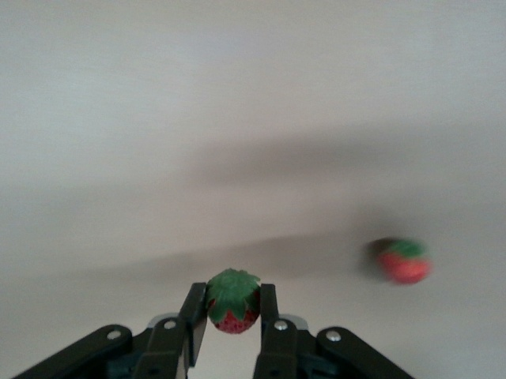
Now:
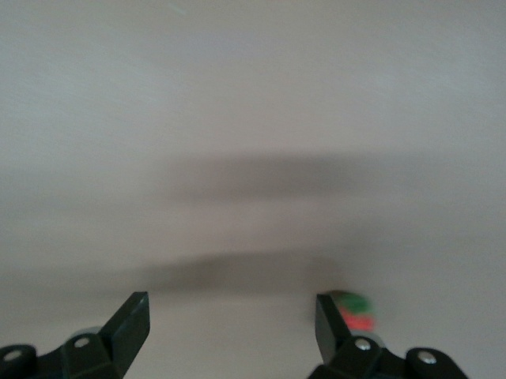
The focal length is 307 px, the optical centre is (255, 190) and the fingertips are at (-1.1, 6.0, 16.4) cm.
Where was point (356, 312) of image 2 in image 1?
[408, 256]
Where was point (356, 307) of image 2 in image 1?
[408, 251]
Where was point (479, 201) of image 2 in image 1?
out of view
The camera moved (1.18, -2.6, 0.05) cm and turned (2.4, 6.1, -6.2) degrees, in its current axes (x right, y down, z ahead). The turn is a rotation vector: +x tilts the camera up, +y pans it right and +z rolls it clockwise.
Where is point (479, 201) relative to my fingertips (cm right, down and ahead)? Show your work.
Match in image 1: out of view, so can't triangulate
Depth by eye ≈ 24.6 cm
Right of the camera ≈ 18.2 cm
Down from the camera ≈ 0.9 cm
From the fingertips = (right, down, depth) - fingertips = (18.2, 0.9, 24.6) - (-1.1, 6.0, 16.4) = (19.3, -5.1, 8.2) cm
Between the fingers? no
